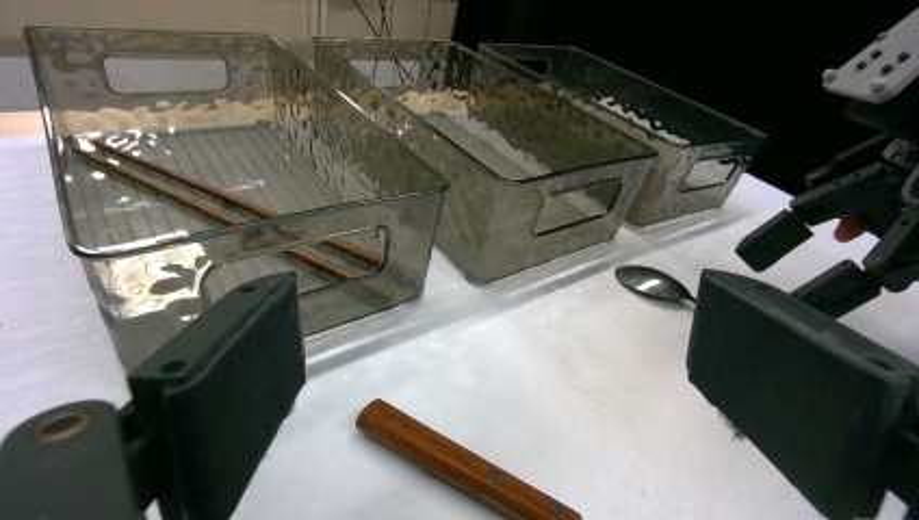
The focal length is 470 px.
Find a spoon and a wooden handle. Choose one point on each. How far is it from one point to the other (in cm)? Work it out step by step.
Spoon: at (642, 278), depth ≈ 33.8 cm
Wooden handle: at (458, 466), depth ≈ 18.8 cm
Gap across the image ≈ 15.0 cm
Depth gap = 33.8 - 18.8 = 15.0 cm
Distance = √(gap across the image² + depth gap²) = √(15.0² + 15.0²) = 21.2 cm
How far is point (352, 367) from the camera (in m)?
0.231
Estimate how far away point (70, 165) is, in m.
0.313
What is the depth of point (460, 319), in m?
0.273
